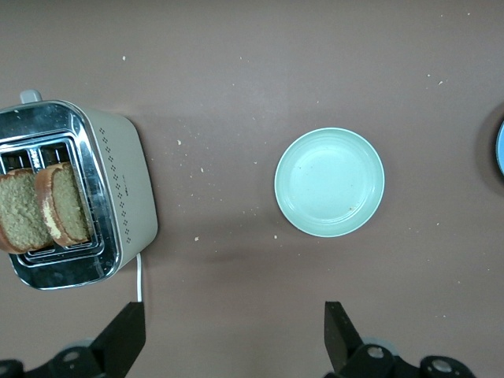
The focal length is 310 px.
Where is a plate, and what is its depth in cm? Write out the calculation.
Position in the image: (329, 176)
Endpoints: (290, 221), (368, 143)
Size in pixels = √((368 - 290)² + (221 - 143)²) = 110 px
True size ≈ 19.8 cm
Depth = focal length · true size / size in pixels = 310 · 19.8 / 110 = 55.8 cm
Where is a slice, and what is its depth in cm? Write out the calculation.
Position in the image: (24, 230)
Endpoints: (7, 173), (27, 251)
Size in pixels = √((27 - 7)² + (251 - 173)²) = 81 px
True size ≈ 9.9 cm
Depth = focal length · true size / size in pixels = 310 · 9.9 / 81 = 37.9 cm
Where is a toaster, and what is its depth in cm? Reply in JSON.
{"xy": [42, 133], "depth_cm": 37.8}
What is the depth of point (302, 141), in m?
0.543
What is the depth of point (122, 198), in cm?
43.3
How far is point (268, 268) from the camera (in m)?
0.591
